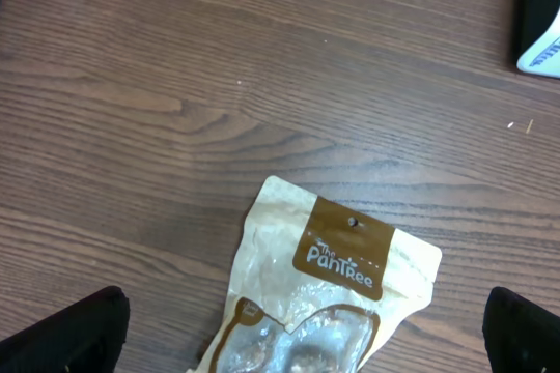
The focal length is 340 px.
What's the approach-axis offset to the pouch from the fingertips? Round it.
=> In the pointing direction, the distance still to close between the jaws and the pouch is 0.12 meters.
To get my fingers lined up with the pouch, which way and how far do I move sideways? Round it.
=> Compared with the fingertips, the pouch sits off to the side by 0.02 meters right.
